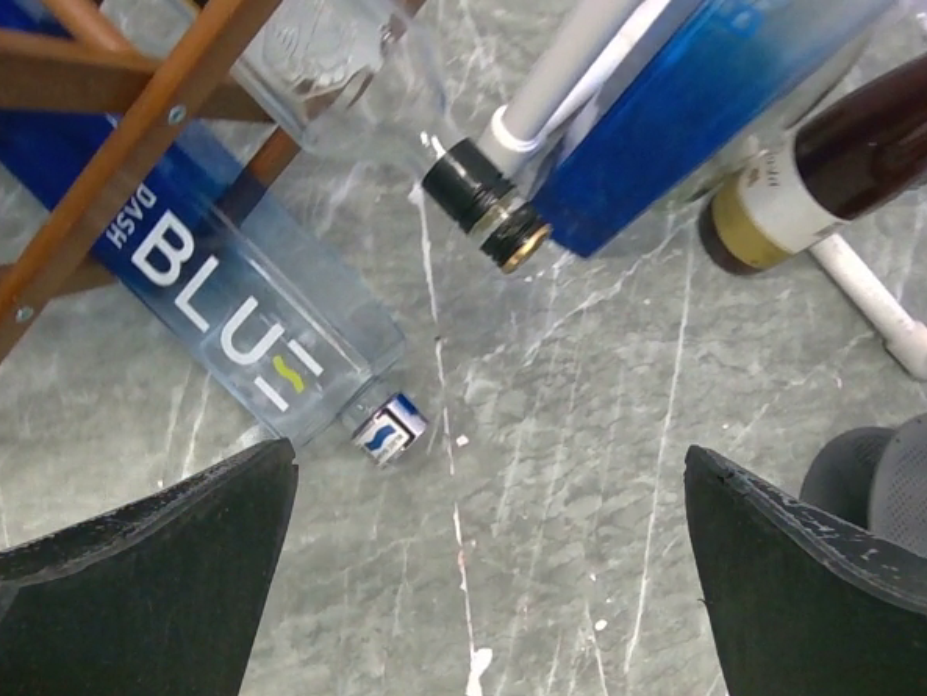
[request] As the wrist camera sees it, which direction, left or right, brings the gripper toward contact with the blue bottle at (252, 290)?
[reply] left
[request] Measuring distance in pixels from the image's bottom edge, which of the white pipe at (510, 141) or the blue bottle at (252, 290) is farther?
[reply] the white pipe
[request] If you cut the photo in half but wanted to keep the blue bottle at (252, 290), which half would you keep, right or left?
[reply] left
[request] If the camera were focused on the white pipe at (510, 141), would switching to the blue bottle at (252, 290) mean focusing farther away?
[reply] no
